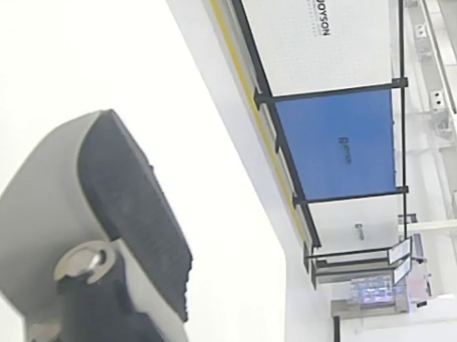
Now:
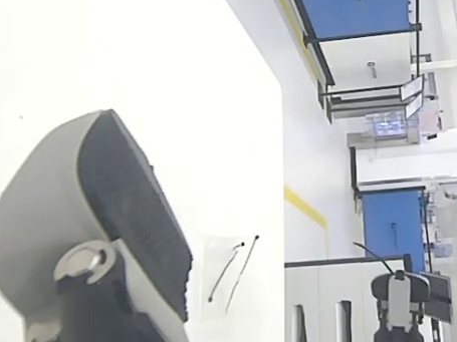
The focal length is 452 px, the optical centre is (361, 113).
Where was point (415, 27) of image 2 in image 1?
[401, 189]
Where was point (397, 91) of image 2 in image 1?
[384, 254]
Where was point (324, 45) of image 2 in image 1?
[313, 206]
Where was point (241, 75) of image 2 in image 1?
[258, 249]
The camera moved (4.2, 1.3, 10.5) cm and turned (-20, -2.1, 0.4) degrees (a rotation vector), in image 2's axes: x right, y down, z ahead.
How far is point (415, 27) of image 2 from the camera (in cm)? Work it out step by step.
Same point in image 1: (401, 189)
Lens distortion: small
Corrected for the turn = (401, 189) rotated by (20, 2.1, -0.4) degrees = (418, 29)
Shift in x = 418 - 415 = 3 px, too small to triangulate
Depth by eye ~ 352.7 cm
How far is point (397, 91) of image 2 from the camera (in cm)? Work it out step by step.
Same point in image 1: (384, 254)
Lens distortion: small
Corrected for the turn = (384, 254) rotated by (20, 2.1, -0.4) degrees = (400, 92)
Shift in x = 400 - 397 = 3 px, too small to triangulate
Depth by eye ~ 449.4 cm
